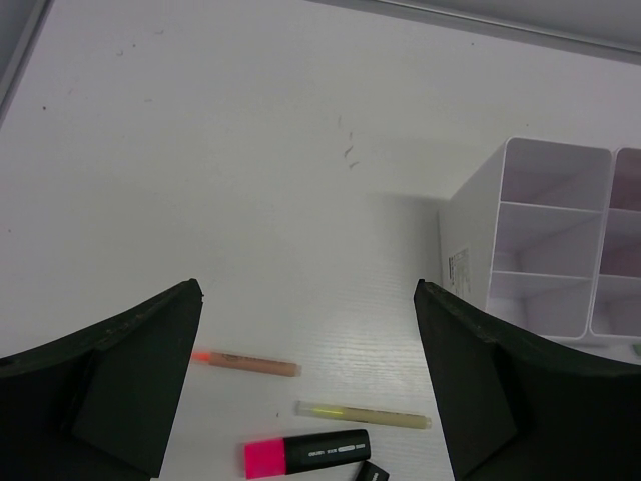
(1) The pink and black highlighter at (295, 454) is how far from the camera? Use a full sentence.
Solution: The depth at the pink and black highlighter at (295, 454) is 31.7 cm.
